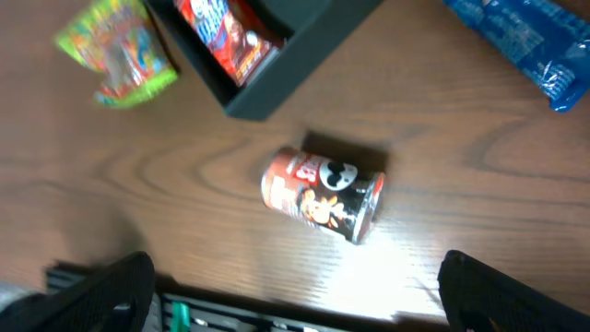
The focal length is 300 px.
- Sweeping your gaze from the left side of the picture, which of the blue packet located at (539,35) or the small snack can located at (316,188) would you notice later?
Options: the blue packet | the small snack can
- the blue packet
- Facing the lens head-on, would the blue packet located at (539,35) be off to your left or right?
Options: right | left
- left
